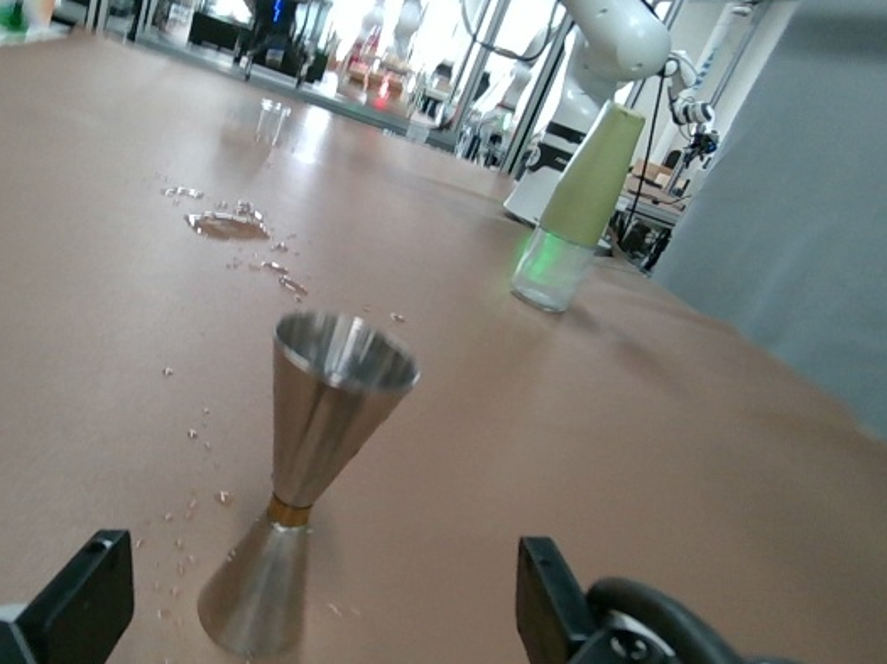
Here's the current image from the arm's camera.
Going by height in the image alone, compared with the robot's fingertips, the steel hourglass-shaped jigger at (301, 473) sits higher.
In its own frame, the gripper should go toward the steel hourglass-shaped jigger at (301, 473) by 0.010 m to the left and 0.009 m up.
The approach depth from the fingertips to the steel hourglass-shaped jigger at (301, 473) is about 0.046 m.
